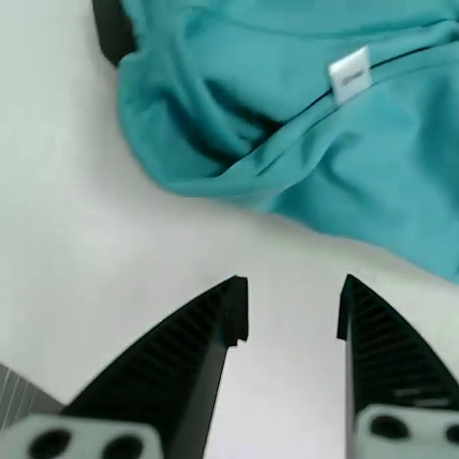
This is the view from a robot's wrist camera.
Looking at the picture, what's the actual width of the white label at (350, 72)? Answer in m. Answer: It's about 0.013 m across.
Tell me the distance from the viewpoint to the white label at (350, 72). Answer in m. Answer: Estimated at 0.139 m.
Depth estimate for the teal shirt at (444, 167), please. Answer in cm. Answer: Its depth is about 14.8 cm.
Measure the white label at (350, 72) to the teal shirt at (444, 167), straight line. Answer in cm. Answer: About 4.6 cm.
